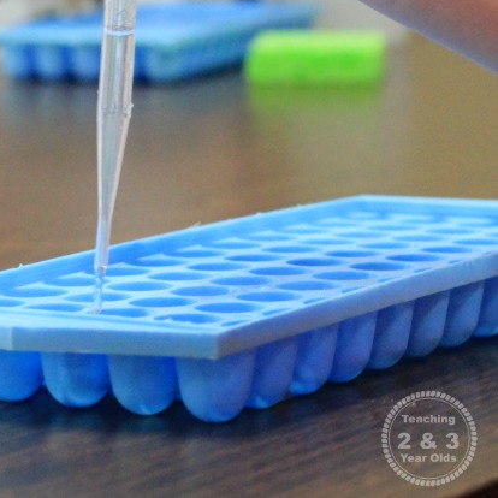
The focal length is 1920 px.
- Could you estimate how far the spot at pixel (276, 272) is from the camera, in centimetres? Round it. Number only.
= 67
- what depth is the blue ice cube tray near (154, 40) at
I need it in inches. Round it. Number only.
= 48
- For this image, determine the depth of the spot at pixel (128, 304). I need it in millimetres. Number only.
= 642
